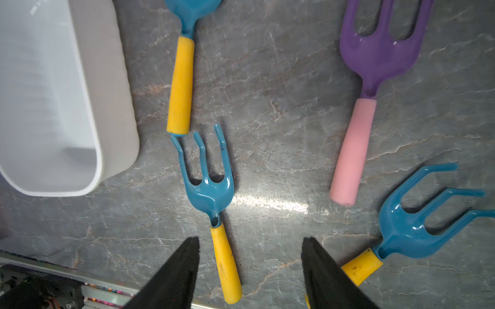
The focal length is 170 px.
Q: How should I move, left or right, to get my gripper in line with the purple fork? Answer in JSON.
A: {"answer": "right"}
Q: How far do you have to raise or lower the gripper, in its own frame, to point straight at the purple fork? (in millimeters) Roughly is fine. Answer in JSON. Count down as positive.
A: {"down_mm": -88}
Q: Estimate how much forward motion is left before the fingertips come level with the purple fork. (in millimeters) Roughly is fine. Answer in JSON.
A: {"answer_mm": 121}
